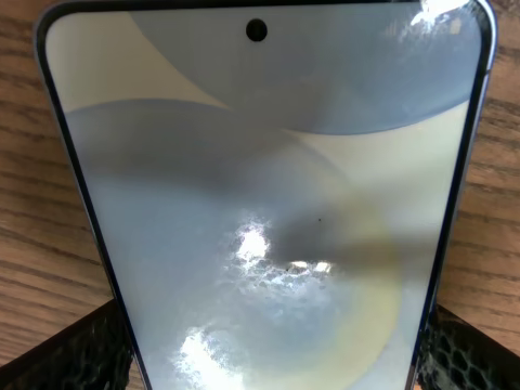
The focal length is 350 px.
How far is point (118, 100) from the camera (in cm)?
6.3
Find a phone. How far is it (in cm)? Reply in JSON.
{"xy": [267, 119], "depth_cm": 6.3}
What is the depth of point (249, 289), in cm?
8.1
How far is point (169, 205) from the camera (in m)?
0.072
